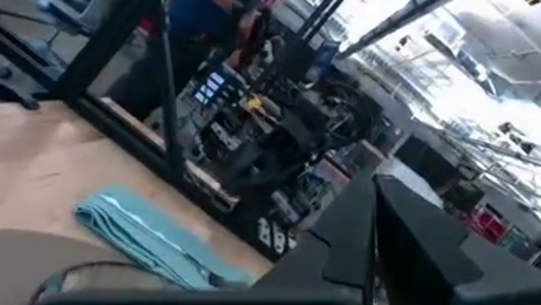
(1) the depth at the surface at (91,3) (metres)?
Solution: It's about 2.90 m away.
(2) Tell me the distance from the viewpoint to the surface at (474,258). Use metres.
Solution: That's 0.06 m.
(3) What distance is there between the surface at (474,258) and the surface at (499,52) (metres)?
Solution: Somewhere around 5.19 m.
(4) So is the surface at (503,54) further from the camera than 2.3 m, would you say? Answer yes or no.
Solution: Yes
